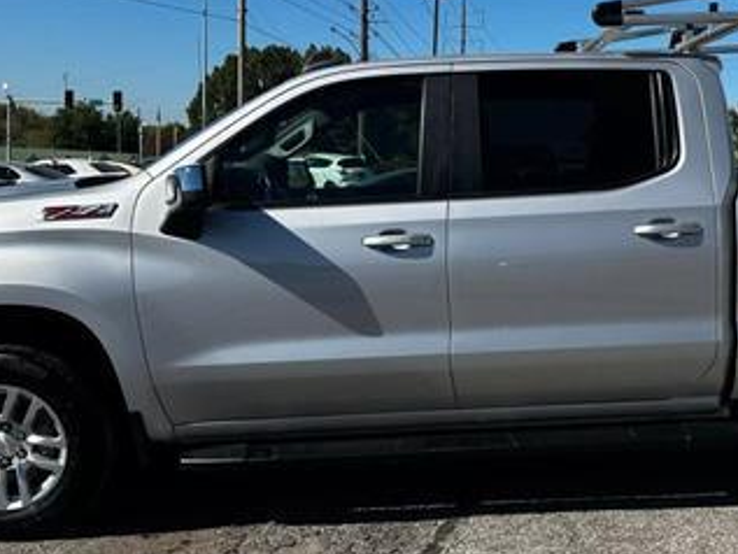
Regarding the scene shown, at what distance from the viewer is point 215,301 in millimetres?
4848

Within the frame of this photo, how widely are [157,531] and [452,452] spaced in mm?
1325

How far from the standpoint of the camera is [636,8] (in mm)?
5370

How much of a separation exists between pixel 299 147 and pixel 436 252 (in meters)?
0.74

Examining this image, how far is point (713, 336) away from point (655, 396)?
0.37m

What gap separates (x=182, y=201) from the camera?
4.76 meters

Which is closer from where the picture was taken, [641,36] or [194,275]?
[194,275]

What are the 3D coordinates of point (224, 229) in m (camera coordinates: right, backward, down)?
(-0.58, -4.87, -0.19)

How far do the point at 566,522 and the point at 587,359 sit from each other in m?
0.72

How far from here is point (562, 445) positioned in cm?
485

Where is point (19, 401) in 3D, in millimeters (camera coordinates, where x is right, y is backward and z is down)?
(-1425, -4988, 516)

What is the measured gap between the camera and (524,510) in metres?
5.11

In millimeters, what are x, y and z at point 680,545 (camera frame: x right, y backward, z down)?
(1266, -4600, 1096)

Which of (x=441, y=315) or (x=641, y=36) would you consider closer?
(x=441, y=315)

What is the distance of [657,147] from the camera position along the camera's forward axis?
16.2 feet

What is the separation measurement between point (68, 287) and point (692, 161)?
2.63m

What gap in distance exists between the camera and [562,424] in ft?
16.3

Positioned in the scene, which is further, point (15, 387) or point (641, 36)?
point (641, 36)

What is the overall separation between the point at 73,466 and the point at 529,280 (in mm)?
2033

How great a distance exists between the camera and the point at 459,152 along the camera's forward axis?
16.2 feet

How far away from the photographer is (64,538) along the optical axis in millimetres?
5047
